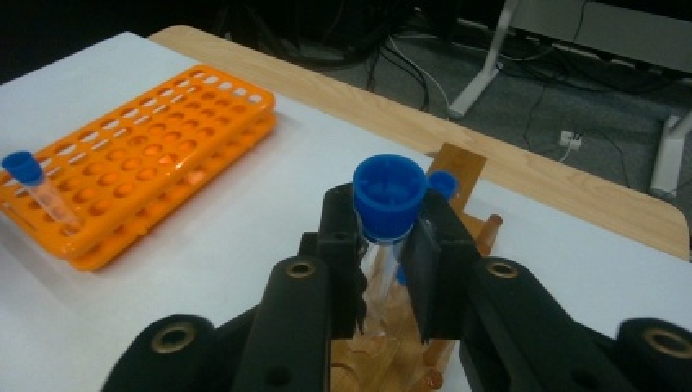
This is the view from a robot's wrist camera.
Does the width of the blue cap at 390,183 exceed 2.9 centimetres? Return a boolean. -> False
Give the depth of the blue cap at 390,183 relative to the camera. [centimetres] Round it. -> 8
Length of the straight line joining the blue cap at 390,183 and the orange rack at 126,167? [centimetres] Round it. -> 31
